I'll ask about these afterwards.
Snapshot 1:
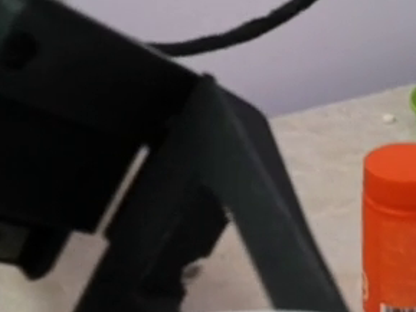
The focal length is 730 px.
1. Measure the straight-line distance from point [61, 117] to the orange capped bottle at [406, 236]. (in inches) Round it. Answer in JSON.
{"answer_in": 11}
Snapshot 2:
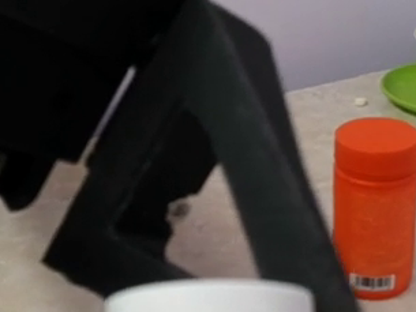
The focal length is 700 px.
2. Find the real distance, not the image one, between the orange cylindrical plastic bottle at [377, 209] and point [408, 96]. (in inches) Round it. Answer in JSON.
{"answer_in": 14}
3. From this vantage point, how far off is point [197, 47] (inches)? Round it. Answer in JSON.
{"answer_in": 5}
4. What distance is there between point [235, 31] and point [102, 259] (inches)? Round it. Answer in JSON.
{"answer_in": 2}
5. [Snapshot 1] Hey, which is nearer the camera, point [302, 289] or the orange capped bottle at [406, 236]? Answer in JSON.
{"answer": "point [302, 289]"}
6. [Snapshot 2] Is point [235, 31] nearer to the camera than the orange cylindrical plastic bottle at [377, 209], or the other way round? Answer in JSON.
{"answer": "point [235, 31]"}
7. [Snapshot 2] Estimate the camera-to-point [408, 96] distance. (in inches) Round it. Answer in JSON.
{"answer_in": 28}
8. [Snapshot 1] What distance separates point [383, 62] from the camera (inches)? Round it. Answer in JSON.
{"answer_in": 34}
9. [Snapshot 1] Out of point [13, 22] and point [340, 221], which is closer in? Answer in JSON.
{"answer": "point [13, 22]"}
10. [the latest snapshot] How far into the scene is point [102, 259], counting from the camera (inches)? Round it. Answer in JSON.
{"answer_in": 6}
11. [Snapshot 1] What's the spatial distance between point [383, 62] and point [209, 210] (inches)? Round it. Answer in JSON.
{"answer_in": 29}
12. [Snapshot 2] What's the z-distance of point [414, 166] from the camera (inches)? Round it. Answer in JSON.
{"answer_in": 16}
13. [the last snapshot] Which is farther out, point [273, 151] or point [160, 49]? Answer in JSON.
{"answer": "point [160, 49]"}
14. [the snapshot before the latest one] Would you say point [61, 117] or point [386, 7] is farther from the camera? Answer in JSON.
{"answer": "point [386, 7]"}
